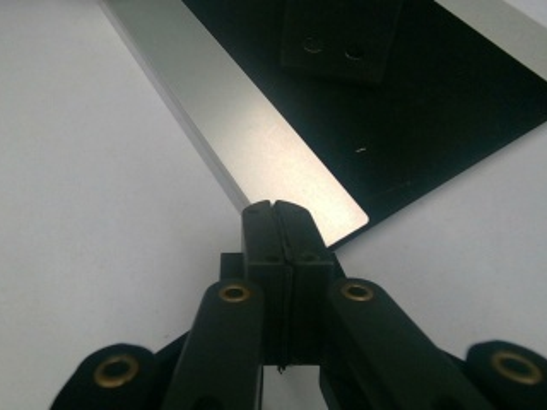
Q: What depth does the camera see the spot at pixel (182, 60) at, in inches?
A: About 6.0 in.
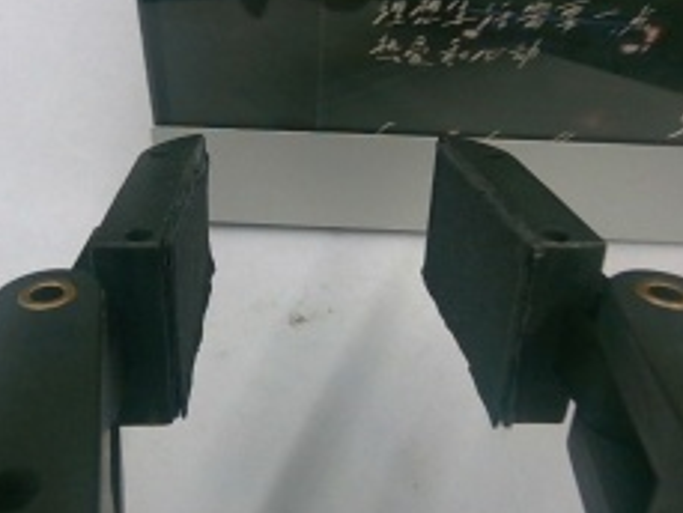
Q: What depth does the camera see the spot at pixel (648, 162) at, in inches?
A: About 6.1 in.
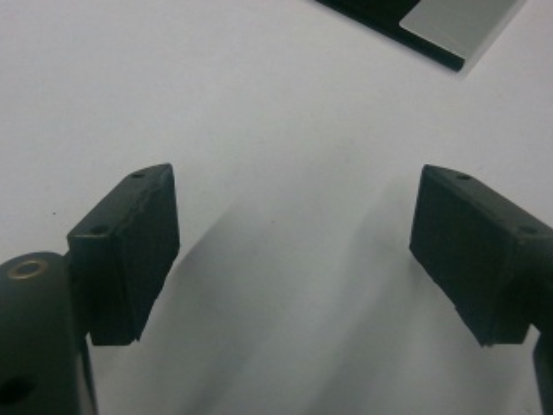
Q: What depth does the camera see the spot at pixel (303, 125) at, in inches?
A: About 5.1 in.
